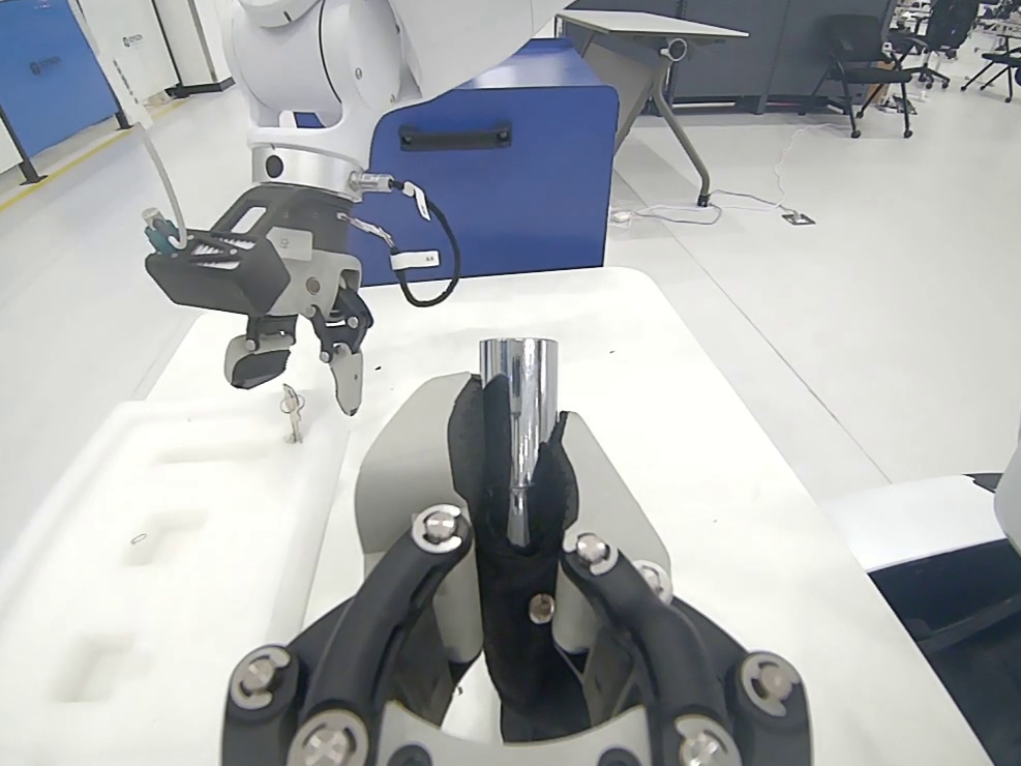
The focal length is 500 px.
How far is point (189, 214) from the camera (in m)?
2.558
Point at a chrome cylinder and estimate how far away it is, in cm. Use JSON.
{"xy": [520, 412], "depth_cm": 12.5}
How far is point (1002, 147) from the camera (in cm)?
323.3
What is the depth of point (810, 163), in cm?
294.5
